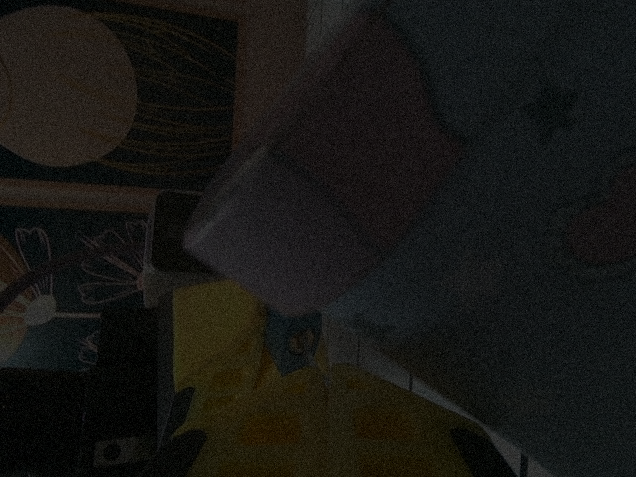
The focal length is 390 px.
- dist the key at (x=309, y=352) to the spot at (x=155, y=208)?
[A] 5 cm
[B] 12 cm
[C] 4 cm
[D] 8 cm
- B
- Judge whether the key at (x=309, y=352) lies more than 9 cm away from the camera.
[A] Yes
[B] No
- A
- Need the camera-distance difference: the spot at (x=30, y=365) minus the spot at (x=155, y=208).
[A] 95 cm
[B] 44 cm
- B
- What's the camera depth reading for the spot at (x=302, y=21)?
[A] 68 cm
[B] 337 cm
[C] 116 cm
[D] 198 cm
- A
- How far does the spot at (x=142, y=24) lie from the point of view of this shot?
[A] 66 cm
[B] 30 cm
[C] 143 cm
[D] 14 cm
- A
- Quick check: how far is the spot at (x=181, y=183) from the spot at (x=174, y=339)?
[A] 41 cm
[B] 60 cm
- B
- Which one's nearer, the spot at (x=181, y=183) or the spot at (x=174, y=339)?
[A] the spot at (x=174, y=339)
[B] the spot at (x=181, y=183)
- A
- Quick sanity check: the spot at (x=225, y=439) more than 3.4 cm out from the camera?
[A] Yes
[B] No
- A
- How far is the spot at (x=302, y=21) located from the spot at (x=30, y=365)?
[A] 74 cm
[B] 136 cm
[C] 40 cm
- A
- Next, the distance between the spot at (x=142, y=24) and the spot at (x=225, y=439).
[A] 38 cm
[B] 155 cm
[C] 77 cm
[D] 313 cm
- C
